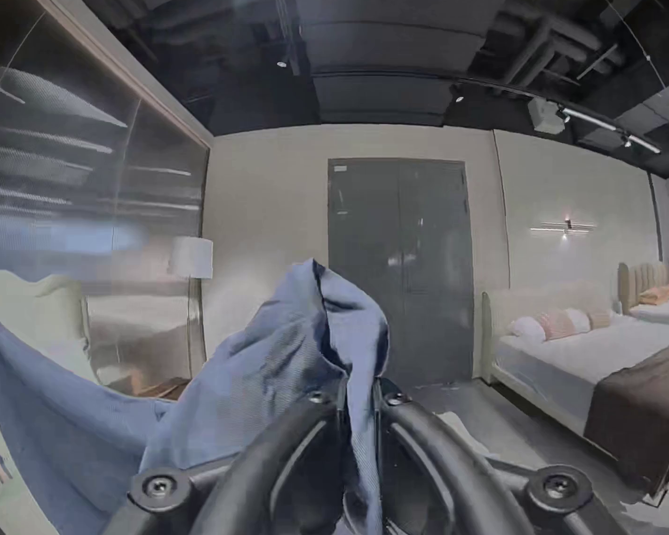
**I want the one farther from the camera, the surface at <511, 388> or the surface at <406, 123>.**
In terms of distance to the camera, between the surface at <511, 388> and the surface at <406, 123> the larger belongs to the surface at <406, 123>.

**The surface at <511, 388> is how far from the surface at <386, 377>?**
Measured in 3D, the distance from the surface at <386, 377> to the surface at <511, 388> is 3.9 feet.

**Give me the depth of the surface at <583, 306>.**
Relative to the camera, the surface at <583, 306> sits at a depth of 6.5 feet.

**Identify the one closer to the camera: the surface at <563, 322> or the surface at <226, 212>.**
Of the surface at <563, 322> and the surface at <226, 212>, the lower depth value goes to the surface at <563, 322>.

